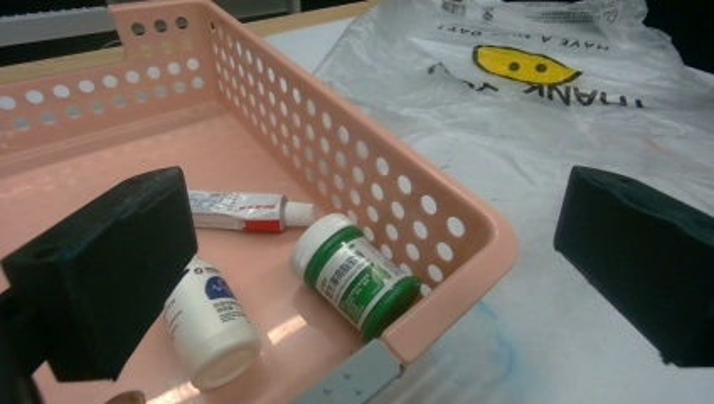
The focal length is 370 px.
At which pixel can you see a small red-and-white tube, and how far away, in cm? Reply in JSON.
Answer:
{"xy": [239, 209], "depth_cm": 21.2}

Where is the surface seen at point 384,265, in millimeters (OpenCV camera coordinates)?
(13, 29, 169)

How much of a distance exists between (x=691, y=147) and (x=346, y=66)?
32.8 centimetres

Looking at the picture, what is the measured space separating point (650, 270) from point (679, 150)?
351mm

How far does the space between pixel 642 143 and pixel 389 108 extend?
22.9 cm

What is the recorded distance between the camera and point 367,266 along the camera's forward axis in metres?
0.17

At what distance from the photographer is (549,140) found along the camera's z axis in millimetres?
316

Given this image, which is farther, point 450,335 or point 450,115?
point 450,115

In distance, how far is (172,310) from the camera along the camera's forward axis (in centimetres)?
15.4

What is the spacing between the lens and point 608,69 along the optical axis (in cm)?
43.1

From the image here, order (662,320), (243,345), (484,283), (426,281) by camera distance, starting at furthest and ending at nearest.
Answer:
(426,281) → (243,345) → (484,283) → (662,320)

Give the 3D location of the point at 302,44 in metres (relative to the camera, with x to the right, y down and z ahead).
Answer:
(-0.063, -0.180, 0.416)

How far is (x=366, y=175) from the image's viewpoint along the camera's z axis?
0.18 metres

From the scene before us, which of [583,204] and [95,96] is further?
[95,96]

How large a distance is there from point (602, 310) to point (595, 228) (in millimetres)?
165

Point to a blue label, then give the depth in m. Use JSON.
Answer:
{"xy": [211, 324], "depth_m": 0.149}

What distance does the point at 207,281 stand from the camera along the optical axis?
165 millimetres

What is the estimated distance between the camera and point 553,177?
28.1 cm

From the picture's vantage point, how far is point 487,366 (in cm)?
17.7

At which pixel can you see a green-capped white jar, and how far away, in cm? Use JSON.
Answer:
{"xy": [357, 278], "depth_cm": 16.3}
